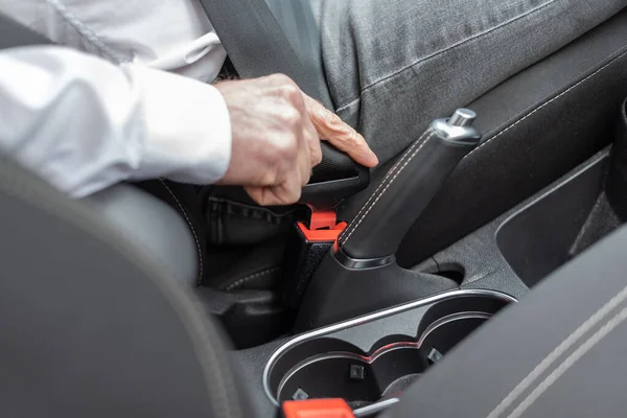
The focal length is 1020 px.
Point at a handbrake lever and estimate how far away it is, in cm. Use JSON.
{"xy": [385, 232], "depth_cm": 77.7}
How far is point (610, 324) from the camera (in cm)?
59.1
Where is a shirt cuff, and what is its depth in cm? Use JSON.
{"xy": [182, 128], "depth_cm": 66.2}
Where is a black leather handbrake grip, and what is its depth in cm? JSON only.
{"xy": [408, 190], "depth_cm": 75.5}
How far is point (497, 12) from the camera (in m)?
0.826
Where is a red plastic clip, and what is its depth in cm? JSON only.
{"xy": [322, 227], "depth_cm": 82.8}
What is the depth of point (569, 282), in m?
0.609
